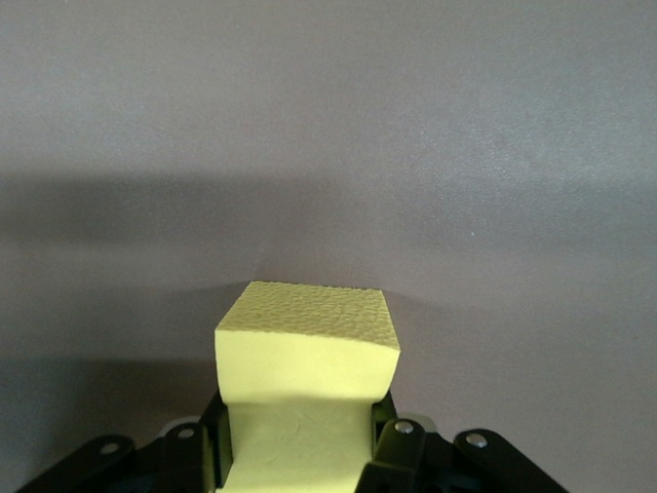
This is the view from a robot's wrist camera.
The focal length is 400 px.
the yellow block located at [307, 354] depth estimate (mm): 128
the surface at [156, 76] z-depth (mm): 171
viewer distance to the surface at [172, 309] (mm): 185
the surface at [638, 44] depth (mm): 166
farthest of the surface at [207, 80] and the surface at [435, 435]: surface at [207, 80]
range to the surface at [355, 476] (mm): 134
